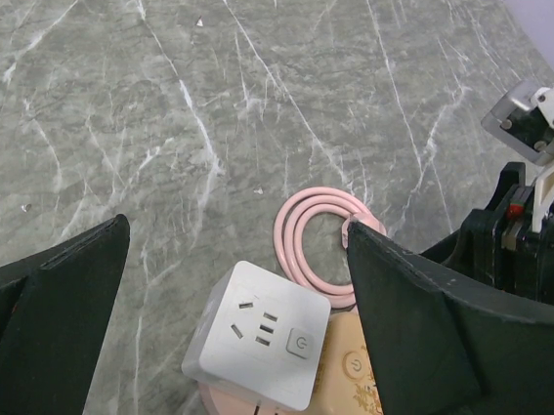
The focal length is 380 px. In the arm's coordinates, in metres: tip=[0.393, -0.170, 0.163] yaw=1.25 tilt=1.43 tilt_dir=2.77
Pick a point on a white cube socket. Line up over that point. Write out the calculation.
White cube socket: at (256, 346)
Where the gripper would land: (174, 308)
Error right in the image ≈ 0.030 m
Error up in the image ≈ -0.034 m
Image right, in the arm's axes = (cos(yaw), sin(yaw)) = (cos(1.25), sin(1.25)) = (0.315, 0.949)
Image up, in the arm's axes = (-sin(yaw), cos(yaw)) = (-0.949, 0.315)
Move = error right × image right + error up × image up = 0.030 × (0.315, 0.949) + (-0.034) × (-0.949, 0.315) = (0.042, 0.018) m
Target = tip + move = (0.393, -0.170) + (0.042, 0.018) = (0.435, -0.152) m
Length of the move = √(0.042² + 0.018²) = 0.046 m
Lined up to begin with (within 0.02 m)? 0.046 ≥ 0.02, so no
